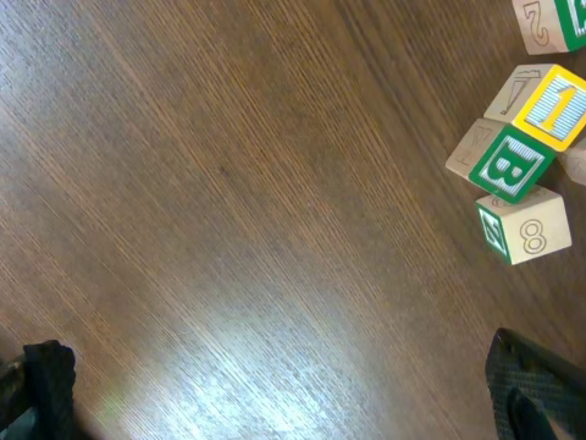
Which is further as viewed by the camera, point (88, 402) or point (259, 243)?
point (88, 402)

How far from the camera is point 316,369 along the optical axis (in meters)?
0.28

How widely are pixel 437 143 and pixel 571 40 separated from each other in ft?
0.23

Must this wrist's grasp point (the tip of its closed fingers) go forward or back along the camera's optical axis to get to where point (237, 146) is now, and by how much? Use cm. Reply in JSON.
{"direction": "forward", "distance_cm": 12.7}

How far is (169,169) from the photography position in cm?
22.7

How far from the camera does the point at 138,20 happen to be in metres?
0.20

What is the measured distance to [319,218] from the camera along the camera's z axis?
0.778 feet

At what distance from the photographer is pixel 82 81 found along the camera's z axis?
0.21m

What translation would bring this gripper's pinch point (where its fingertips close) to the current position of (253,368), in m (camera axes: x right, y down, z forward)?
(-0.021, 0.070, 0.180)

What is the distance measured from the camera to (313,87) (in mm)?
212

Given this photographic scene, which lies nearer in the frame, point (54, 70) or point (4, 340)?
point (54, 70)

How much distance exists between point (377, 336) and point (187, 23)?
21.9cm

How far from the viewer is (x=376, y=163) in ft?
0.74

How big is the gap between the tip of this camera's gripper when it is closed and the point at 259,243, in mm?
150

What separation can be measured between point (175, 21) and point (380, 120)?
0.392ft

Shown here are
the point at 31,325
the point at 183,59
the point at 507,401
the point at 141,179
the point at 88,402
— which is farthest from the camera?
the point at 88,402

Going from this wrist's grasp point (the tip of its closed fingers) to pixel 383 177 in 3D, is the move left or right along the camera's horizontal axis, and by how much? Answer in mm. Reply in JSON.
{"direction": "right", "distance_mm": 58}

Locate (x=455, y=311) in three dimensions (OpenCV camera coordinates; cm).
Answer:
(10.4, 5.8, 25.9)

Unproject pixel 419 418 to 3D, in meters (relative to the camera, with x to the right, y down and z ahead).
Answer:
(0.091, 0.143, 0.290)

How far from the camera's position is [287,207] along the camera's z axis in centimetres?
23.5

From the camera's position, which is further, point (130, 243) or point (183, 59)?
point (130, 243)

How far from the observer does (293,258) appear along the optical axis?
0.25 metres

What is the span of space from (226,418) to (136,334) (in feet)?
0.31

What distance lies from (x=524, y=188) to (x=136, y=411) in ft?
0.97

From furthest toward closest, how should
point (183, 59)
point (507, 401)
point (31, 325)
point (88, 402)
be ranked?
point (88, 402) > point (31, 325) > point (183, 59) > point (507, 401)

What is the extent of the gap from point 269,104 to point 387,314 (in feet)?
0.49

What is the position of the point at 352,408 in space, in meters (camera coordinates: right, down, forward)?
(0.042, 0.136, 0.287)
